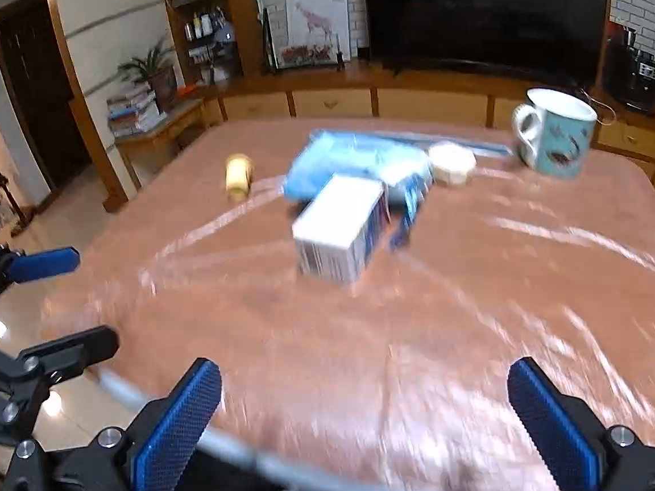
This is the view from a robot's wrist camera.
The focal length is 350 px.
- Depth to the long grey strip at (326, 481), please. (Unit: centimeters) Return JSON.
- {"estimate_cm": 15.9}
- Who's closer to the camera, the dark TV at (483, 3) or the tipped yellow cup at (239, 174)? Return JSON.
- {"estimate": "tipped yellow cup"}
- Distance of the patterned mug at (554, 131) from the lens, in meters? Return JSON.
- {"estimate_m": 0.325}
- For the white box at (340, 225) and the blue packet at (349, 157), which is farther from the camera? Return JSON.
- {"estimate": "blue packet"}
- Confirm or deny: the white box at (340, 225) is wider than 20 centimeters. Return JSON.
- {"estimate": false}
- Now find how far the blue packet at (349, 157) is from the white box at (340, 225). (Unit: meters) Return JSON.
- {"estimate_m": 0.084}
